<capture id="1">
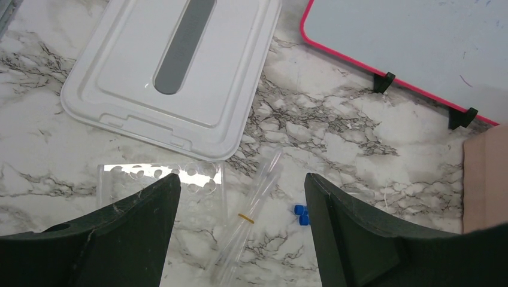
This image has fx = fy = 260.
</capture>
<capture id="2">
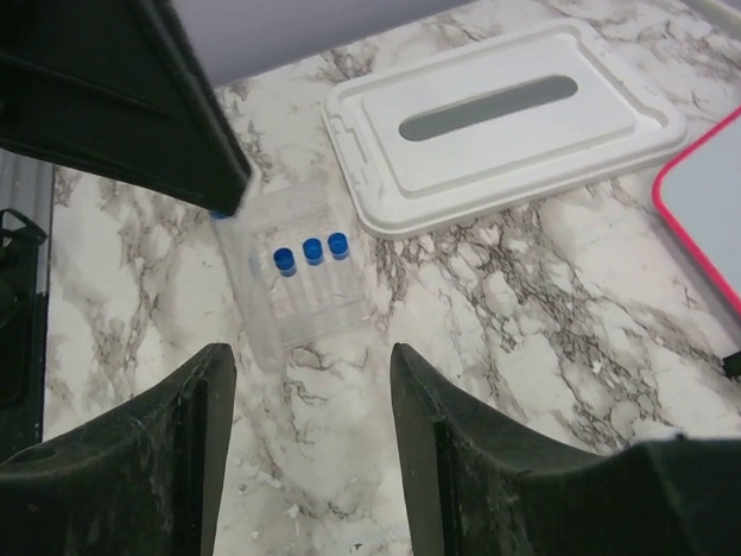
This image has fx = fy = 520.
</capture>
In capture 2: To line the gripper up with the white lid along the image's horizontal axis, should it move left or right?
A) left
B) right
B
